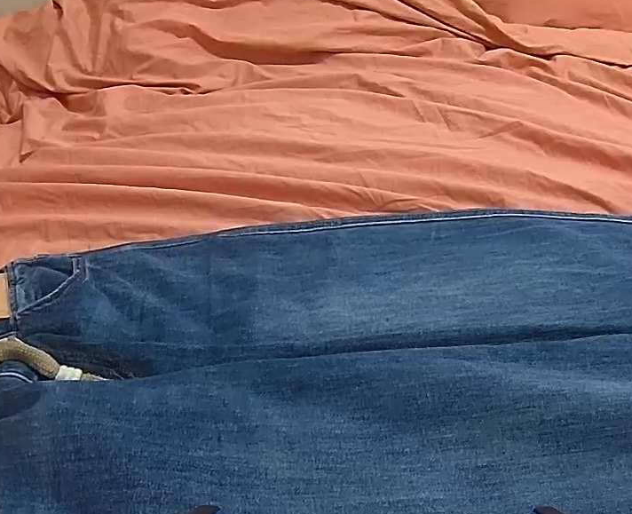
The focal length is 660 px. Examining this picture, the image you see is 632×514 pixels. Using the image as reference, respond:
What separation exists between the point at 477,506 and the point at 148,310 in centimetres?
29.4

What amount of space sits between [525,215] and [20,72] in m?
0.876

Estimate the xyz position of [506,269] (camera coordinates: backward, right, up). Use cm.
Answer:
(-54.1, 15.8, -0.8)

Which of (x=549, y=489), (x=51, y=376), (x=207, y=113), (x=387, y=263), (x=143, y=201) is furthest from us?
(x=207, y=113)

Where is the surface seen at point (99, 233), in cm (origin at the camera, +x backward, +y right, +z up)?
(-61.9, -20.8, 2.7)

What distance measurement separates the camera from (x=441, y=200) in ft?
2.116

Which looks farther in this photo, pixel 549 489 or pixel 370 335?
pixel 370 335

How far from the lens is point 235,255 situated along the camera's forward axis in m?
0.576

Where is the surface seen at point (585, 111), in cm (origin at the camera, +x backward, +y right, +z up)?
(-84.7, 36.3, 21.0)

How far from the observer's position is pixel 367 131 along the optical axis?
0.795m

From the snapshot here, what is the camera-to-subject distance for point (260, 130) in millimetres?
824

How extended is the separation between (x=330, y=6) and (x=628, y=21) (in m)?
0.609

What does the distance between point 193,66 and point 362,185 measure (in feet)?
1.533

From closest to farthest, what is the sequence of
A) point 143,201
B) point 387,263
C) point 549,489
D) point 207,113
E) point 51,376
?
point 549,489
point 51,376
point 387,263
point 143,201
point 207,113

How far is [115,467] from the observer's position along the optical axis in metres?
0.341

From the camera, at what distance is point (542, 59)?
3.239 feet

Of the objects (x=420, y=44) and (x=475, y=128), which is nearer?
(x=475, y=128)

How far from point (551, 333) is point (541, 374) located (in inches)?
2.83

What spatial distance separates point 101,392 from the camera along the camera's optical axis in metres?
0.387

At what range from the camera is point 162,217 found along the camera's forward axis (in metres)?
0.636

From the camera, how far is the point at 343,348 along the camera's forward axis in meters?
0.458

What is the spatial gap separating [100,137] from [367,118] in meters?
0.351
